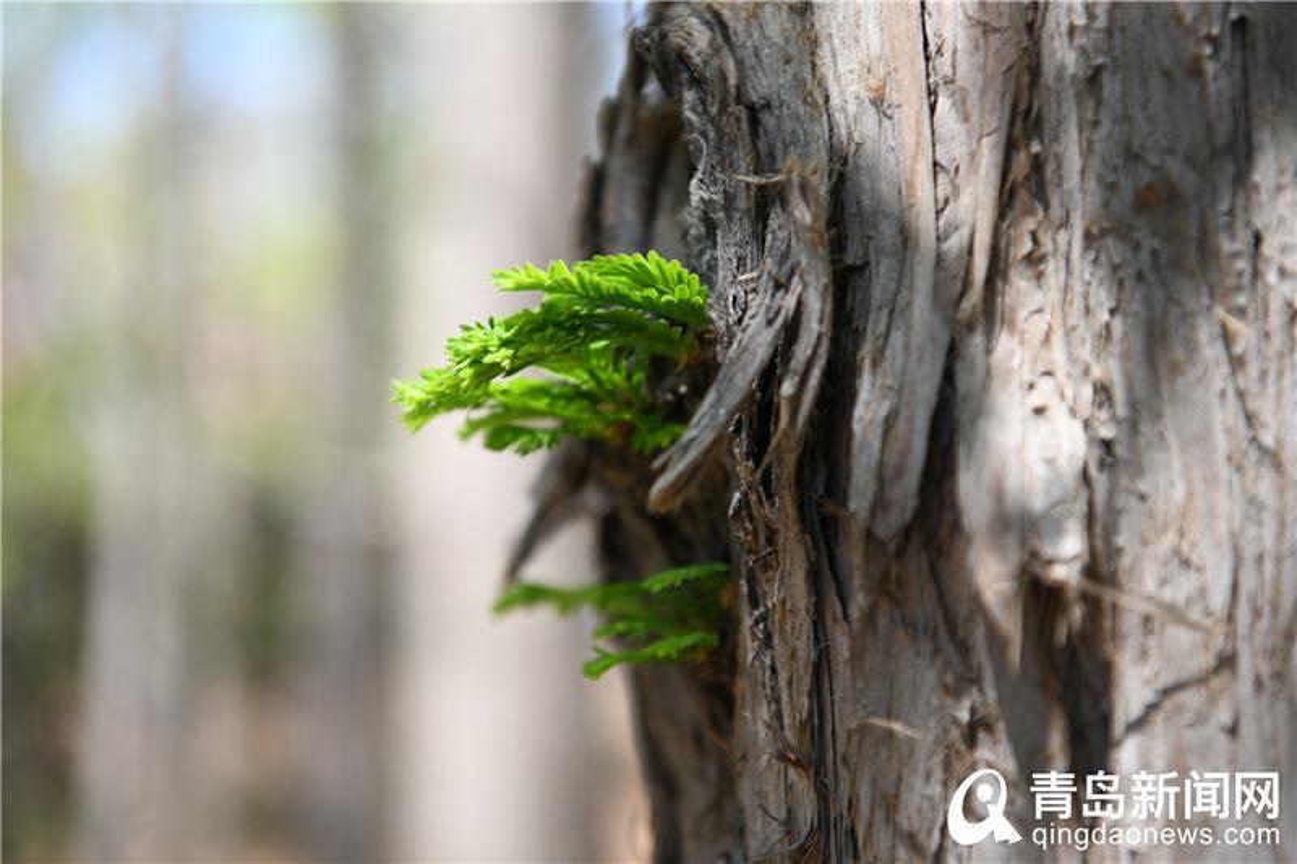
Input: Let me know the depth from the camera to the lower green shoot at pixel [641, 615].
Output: About 0.329 meters.
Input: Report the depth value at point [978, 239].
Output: About 0.257 meters.
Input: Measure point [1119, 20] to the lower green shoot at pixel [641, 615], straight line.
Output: About 0.140 meters.
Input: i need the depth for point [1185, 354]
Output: About 0.251 meters.
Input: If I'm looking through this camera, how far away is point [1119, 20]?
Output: About 0.254 meters.
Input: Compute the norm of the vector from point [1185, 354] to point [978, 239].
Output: About 0.034 meters.
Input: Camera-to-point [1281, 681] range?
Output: About 0.246 meters.
